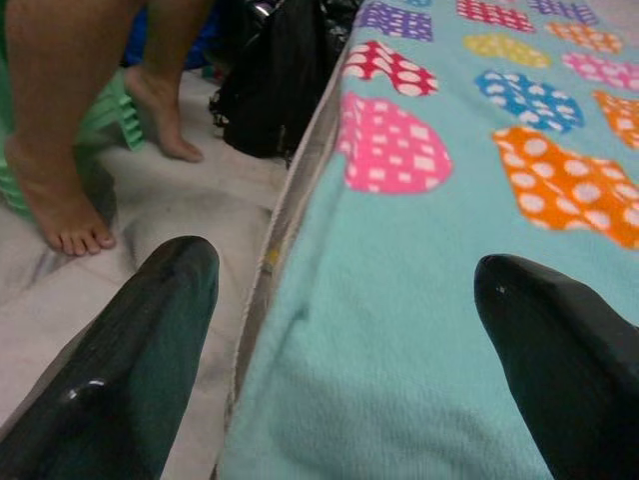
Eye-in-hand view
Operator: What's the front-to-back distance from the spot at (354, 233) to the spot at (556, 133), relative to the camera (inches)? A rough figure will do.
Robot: 6
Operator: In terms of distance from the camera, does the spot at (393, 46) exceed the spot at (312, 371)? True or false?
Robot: True
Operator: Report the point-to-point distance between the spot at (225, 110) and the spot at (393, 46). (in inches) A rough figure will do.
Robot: 23
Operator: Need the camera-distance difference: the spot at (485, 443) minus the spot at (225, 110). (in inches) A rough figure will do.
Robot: -32
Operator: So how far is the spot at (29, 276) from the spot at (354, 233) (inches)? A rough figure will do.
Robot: 28
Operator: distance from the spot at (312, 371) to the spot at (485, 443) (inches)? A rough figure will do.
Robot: 3
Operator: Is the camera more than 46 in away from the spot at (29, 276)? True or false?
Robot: False
